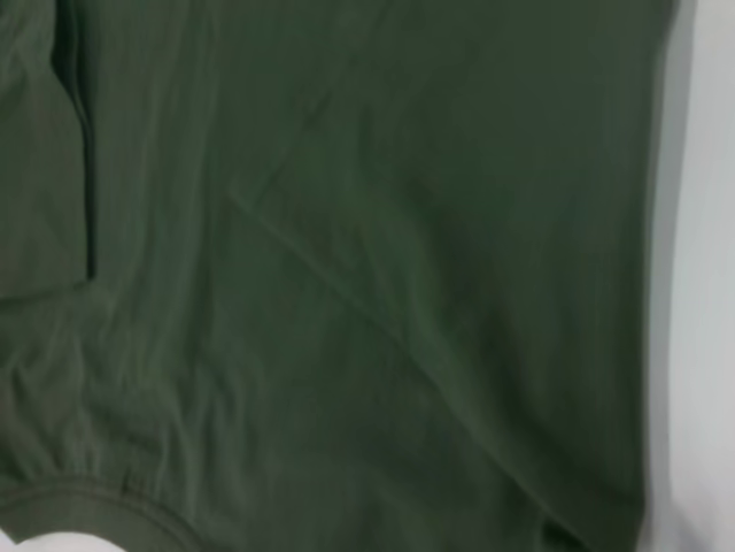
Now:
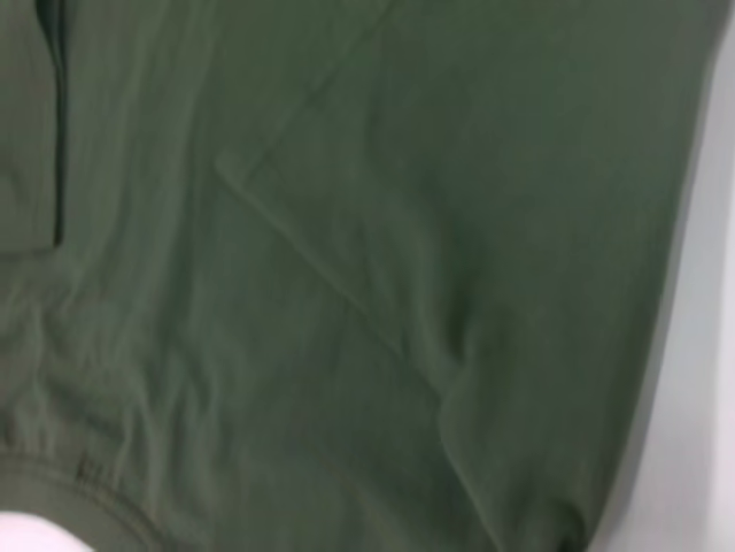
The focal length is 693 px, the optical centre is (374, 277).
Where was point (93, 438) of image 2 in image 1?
[134, 454]
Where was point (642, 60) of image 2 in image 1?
[602, 58]
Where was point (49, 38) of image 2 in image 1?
[73, 91]
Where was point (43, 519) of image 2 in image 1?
[93, 536]
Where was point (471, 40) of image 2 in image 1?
[447, 56]
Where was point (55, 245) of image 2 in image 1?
[89, 280]
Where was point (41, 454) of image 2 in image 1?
[89, 474]
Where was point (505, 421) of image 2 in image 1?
[504, 405]
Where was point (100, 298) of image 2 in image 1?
[132, 324]
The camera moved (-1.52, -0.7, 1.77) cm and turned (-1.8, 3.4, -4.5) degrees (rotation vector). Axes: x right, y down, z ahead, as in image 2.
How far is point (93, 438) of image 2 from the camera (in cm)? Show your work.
In image 1: (134, 454)
Lens distortion: small
With the camera's turn undone = (134, 454) rotated by (1.8, -3.4, 4.5) degrees = (76, 414)
Disparity in y = 414 - 438 = -24 px
Pixels from centre = 414 - 277 = 137 px
Depth = (focal length * move down - pixels from centre * move ahead) / disparity = (693 * (-0.7) - 137 * 1.77) / (-24) = (-485.1 - 242.49) / (-24) = -727.59 / (-24) = 30.3 cm
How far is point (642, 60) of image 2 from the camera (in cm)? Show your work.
In image 1: (602, 58)
Lens distortion: small
With the camera's turn undone = (602, 58) rotated by (1.8, -3.4, 4.5) degrees = (576, 55)
Disparity in x = 576 - 642 = -66 px
Pixels from centre = 576 - 374 = 202 px
Depth = (focal length * move right - pixels from centre * move ahead) / disparity = (693 * (-1.52) - 202 * 1.77) / (-66) = (-1053.36 - 357.54) / (-66) = -1410.9 / (-66) = 21.4 cm
